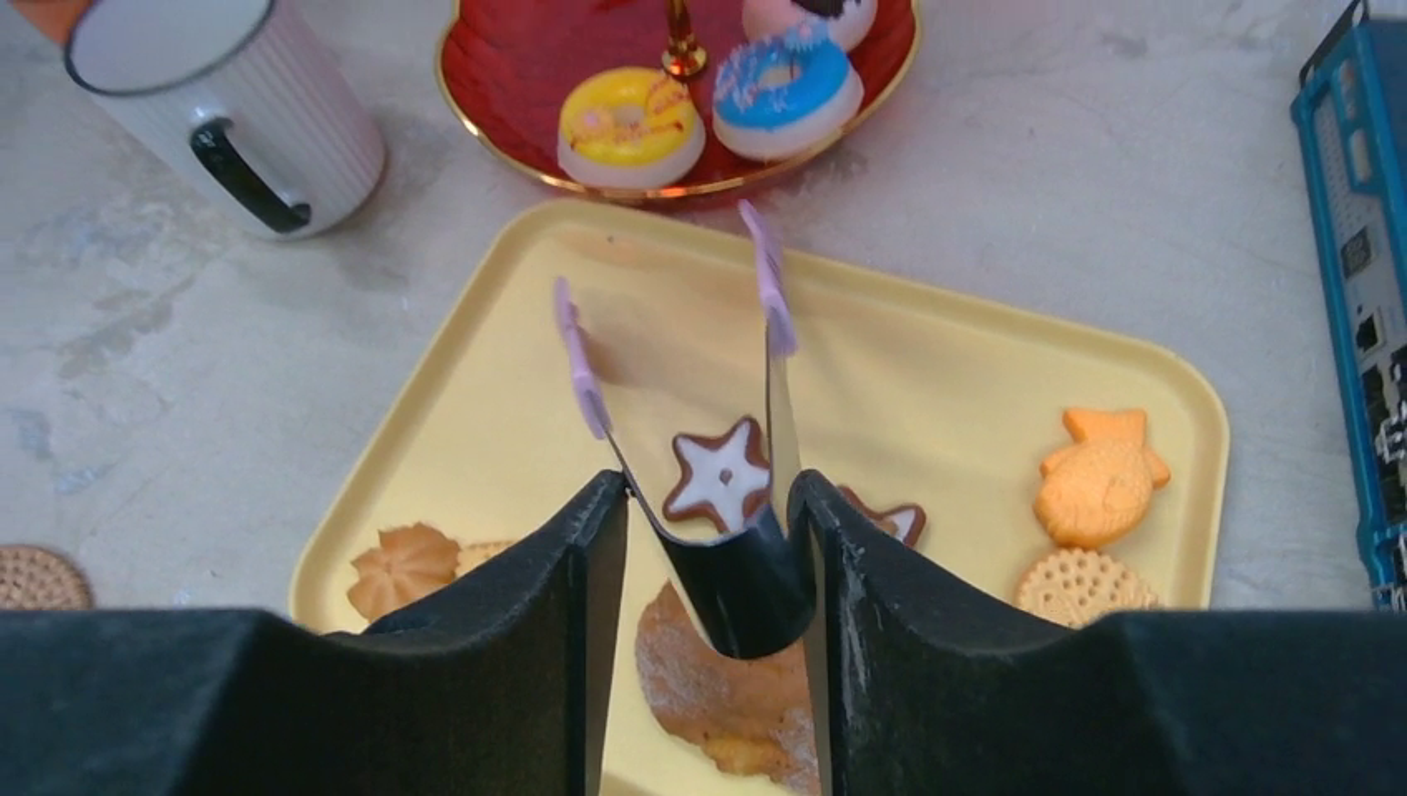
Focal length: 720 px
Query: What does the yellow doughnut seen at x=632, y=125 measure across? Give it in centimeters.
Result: 6.4 cm
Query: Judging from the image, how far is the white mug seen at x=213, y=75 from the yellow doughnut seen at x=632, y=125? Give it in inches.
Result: 6.4 in
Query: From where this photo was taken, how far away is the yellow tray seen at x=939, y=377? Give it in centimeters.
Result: 28.7 cm
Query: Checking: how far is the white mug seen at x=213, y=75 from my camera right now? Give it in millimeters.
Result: 276 mm
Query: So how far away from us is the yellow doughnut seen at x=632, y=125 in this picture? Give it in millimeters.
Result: 319 mm
